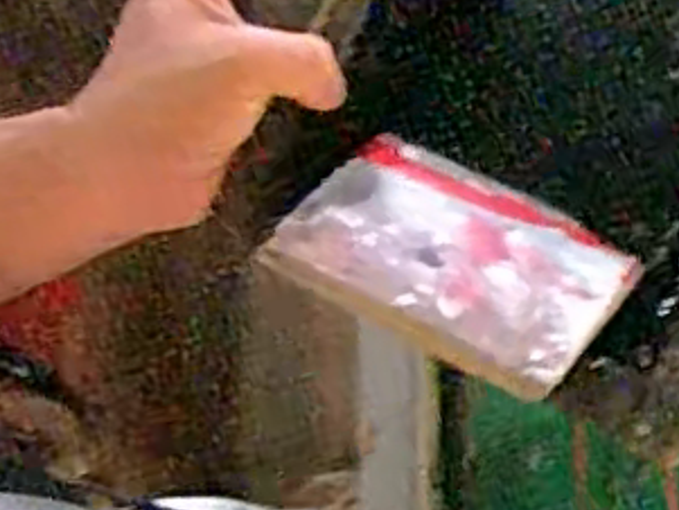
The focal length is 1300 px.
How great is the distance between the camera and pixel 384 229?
0.52 metres

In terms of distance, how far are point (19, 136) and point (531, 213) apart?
0.21m

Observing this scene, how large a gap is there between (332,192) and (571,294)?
106 mm

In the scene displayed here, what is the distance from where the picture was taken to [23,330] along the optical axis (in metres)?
0.58

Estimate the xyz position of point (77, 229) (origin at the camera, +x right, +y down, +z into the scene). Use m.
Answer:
(-0.109, -0.011, 0.556)

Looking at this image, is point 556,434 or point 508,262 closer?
point 508,262

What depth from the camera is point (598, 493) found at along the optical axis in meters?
0.67

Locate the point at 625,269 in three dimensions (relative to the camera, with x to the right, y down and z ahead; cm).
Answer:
(11.6, 0.6, 52.2)

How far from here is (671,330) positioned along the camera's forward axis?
50.6 centimetres

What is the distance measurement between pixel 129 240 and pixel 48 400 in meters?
0.08

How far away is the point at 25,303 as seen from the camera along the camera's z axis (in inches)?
22.61

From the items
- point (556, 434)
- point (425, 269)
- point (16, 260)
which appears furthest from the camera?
point (556, 434)

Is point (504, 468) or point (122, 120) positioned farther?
point (504, 468)

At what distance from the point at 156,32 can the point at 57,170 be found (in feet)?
0.23

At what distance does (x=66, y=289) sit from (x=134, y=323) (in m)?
0.03

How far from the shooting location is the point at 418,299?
1.631 ft

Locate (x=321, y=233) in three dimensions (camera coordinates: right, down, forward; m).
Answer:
(-0.007, -0.008, 0.519)

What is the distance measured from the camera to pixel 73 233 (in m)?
0.56

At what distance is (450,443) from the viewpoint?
694 millimetres

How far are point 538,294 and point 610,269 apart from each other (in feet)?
0.12

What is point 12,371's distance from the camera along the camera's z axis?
1.913 ft

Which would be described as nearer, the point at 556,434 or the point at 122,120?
the point at 122,120

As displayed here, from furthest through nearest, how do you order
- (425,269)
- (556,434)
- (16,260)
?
(556,434), (16,260), (425,269)
